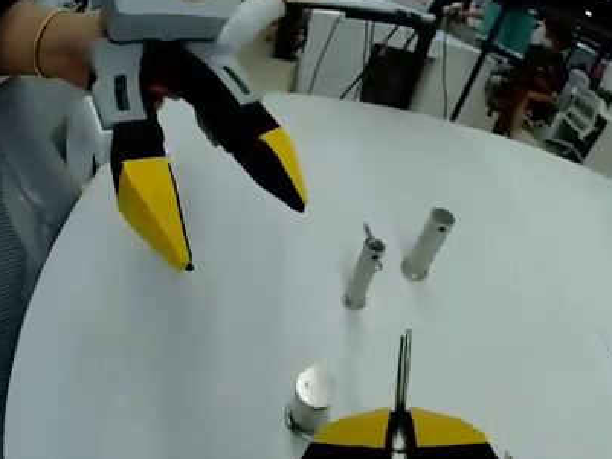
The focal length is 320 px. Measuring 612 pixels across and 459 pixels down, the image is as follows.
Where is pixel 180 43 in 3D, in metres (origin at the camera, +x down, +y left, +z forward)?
(-0.110, 0.081, 0.160)

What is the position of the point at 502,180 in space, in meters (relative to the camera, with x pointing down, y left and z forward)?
(-0.081, -0.288, 0.416)

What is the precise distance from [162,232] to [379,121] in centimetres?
43.6

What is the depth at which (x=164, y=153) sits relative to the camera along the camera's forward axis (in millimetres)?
127

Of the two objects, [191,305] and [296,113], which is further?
[296,113]

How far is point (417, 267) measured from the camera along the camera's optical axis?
0.252m

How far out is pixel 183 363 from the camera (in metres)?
0.190

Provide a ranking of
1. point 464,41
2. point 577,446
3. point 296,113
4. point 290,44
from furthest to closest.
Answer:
point 290,44 > point 464,41 > point 296,113 > point 577,446

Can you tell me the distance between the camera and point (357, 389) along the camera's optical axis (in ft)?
0.618

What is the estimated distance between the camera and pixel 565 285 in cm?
27.4

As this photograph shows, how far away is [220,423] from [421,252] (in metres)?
0.192

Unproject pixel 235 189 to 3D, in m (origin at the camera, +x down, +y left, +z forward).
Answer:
(-0.040, 0.071, 0.318)

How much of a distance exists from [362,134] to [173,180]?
356 millimetres

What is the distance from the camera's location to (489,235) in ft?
1.038

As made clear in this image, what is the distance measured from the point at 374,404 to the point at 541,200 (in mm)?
416

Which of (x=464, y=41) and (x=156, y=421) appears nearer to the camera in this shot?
(x=156, y=421)

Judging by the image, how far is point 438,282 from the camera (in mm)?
260

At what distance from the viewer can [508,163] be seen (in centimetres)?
46.5

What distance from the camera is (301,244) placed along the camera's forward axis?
27.5 cm

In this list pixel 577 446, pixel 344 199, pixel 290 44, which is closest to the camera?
pixel 577 446

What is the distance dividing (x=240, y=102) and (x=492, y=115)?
8.167 ft

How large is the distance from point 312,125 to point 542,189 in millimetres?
383

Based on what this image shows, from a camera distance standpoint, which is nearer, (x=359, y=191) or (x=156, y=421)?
(x=156, y=421)
